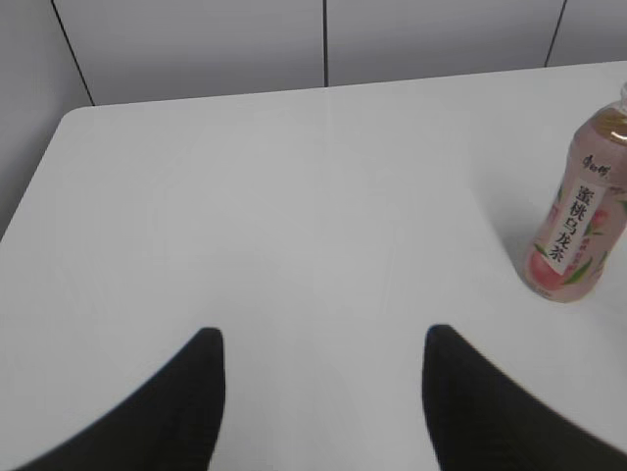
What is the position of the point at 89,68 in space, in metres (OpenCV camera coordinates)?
(-0.367, -0.248, 0.799)

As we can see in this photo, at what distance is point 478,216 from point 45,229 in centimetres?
48.2

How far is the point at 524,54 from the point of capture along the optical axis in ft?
2.90

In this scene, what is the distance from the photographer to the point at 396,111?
27.44 inches

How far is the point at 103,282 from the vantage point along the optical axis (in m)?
0.48

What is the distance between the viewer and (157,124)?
2.275 ft

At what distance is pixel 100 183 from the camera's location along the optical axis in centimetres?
59.8

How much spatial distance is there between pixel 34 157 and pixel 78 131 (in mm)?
70

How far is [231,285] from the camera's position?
47.5 centimetres

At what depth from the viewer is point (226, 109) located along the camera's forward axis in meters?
0.72

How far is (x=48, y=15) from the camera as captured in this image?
0.72 m

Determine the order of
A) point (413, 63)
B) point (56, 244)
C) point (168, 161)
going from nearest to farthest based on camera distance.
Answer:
point (56, 244) → point (168, 161) → point (413, 63)

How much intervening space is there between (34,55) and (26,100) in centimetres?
7.0

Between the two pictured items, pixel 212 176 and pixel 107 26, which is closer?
pixel 212 176

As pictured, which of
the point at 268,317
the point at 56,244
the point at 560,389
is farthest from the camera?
the point at 56,244

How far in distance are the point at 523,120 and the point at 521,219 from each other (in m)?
0.21

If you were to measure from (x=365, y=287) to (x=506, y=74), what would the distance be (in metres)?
0.49

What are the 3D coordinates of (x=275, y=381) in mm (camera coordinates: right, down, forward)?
(-31, 134, 400)

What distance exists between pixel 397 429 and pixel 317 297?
0.453ft

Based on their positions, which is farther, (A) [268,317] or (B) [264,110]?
(B) [264,110]

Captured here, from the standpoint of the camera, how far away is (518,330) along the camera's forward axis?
1.400 ft

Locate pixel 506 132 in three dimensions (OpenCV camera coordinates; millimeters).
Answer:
(258, -115, 648)

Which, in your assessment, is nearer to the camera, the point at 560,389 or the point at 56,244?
the point at 560,389
